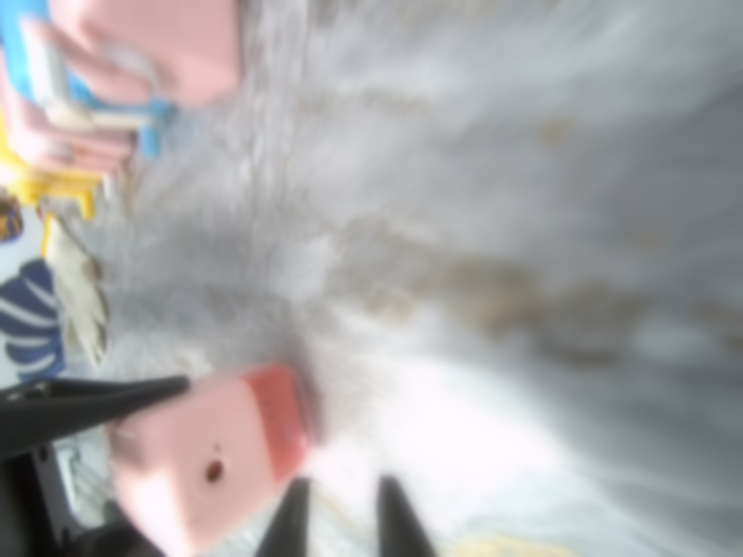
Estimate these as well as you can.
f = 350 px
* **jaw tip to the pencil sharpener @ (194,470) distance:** 8 centimetres
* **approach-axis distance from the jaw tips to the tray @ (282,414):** 7 centimetres
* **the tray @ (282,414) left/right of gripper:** left
